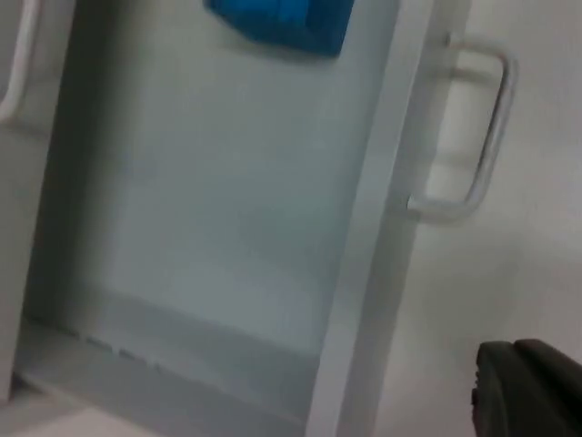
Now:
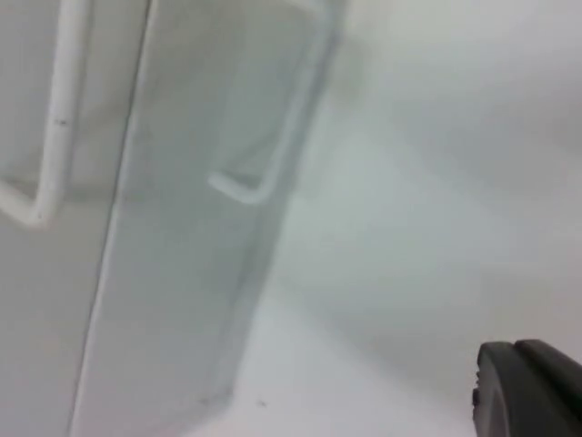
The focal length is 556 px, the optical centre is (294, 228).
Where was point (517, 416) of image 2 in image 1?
on the gripper
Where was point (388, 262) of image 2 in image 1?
[270, 227]
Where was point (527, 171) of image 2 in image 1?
[348, 137]
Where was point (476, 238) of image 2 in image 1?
[325, 191]
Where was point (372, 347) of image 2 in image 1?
[266, 297]
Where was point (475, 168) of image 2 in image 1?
[316, 143]
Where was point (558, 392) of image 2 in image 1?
on the gripper
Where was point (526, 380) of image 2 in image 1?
on the gripper
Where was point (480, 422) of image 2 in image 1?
on the gripper
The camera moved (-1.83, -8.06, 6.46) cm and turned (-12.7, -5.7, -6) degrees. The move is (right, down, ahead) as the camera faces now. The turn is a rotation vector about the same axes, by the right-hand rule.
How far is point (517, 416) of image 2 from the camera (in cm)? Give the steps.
Same point in image 1: it moves with the camera, so can't triangulate
Estimated depth ≈ 8.8 cm
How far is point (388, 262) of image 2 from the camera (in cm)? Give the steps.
Same point in image 1: (270, 227)
Lens distortion: small
Corrected for the turn = (270, 227) rotated by (12.7, 5.7, 6) degrees = (332, 102)
Parallax in y = 102 - 262 = -160 px
Pixels from centre = 102 - 228 = -126 px
Depth = (focal length · move down - pixels from centre · move ahead) / parallax = (556 · (-8.06) - (-126) · 6.46) / (-160) = (-4481.36 - (-813.96)) / (-160) = -3667.4 / (-160) = 22.9 cm
